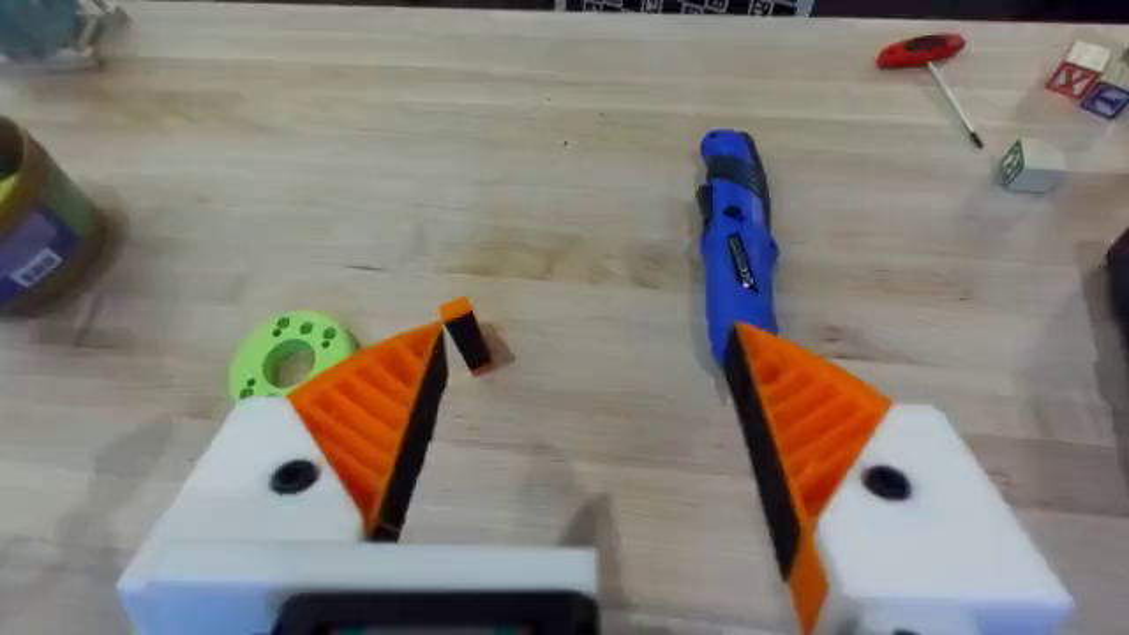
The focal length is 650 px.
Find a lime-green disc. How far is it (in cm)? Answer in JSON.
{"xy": [286, 355], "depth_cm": 48.5}
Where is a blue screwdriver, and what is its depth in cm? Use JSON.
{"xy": [740, 239], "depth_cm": 46.4}
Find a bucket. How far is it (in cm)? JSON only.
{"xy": [36, 219], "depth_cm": 48.2}
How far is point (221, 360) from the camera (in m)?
0.494
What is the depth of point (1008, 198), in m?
0.515
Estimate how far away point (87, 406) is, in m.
0.484
